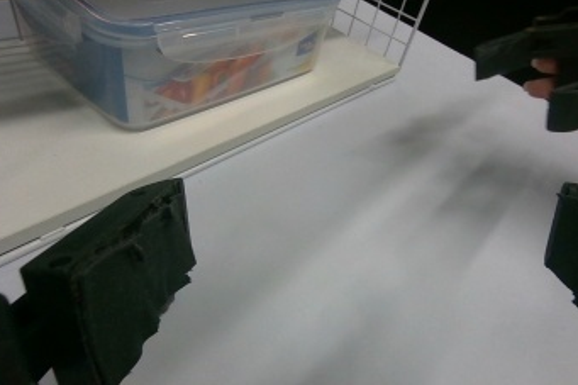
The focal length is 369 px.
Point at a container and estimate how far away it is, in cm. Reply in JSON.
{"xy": [168, 36], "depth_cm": 19.0}
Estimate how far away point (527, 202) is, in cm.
30.1
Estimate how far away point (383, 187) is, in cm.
26.6
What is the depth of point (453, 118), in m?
0.37
